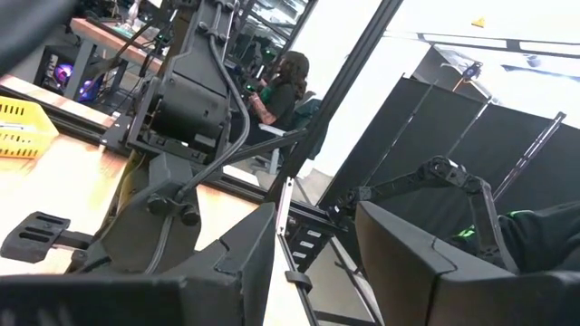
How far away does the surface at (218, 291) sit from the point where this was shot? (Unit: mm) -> approx. 47 millimeters
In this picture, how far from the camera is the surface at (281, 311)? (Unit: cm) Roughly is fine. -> approx. 49 centimeters
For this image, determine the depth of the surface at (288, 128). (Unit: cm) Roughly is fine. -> approx. 235 centimeters
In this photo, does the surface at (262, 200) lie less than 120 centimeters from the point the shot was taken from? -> yes
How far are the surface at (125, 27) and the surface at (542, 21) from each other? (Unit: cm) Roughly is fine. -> approx. 303 centimeters
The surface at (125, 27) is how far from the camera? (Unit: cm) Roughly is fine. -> approx. 198 centimeters
